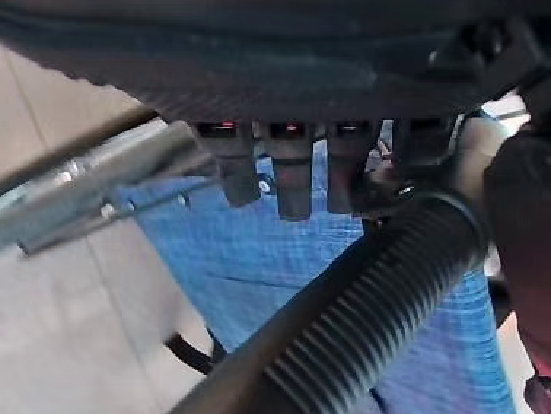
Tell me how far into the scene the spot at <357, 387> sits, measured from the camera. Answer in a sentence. The camera sees the spot at <357, 387> at a depth of 72 mm.
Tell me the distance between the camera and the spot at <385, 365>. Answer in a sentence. The spot at <385, 365> has a depth from the camera of 77 mm.
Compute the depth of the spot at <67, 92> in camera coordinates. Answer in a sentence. The camera depth at the spot at <67, 92> is 796 mm.
